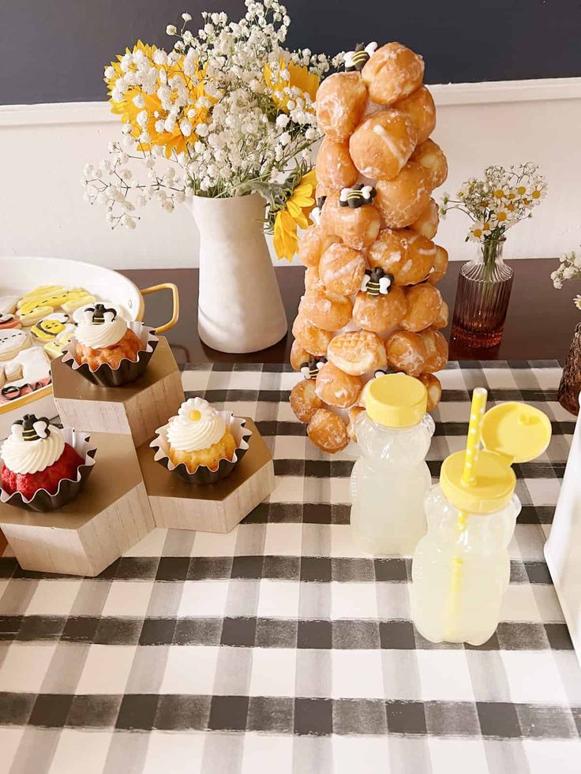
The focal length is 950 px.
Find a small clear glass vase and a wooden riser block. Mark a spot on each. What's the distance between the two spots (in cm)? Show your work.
Small clear glass vase: at (482, 297), depth ≈ 109.4 cm
Wooden riser block: at (208, 496), depth ≈ 87.2 cm
Gap across the image ≈ 36.0 cm
Depth gap = 109.4 - 87.2 = 22.2 cm
Distance = √(gap across the image² + depth gap²) = √(36.0² + 22.2²) = 42.3 cm
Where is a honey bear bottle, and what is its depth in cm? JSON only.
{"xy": [474, 525], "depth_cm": 73.7}
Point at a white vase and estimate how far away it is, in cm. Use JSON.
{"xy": [237, 277], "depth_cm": 106.4}
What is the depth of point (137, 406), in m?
0.93
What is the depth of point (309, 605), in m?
0.82
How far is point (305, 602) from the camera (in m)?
0.83
